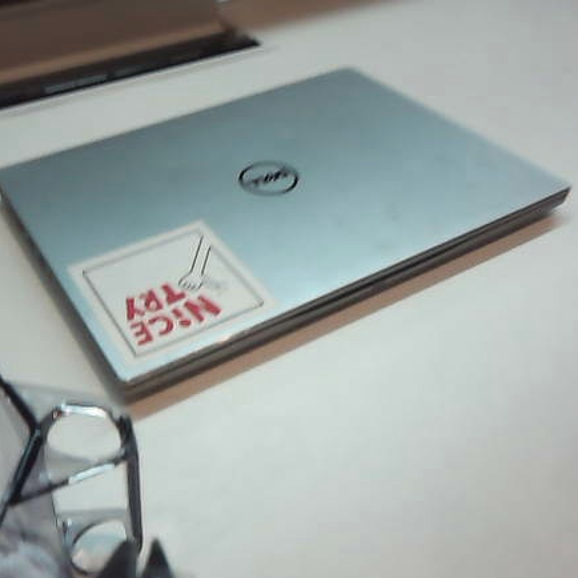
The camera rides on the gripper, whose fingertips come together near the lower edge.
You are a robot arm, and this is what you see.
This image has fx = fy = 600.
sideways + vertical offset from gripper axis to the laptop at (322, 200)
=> 3.4 inches to the right, then 1.6 inches down
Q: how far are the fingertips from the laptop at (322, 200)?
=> 13.0 inches
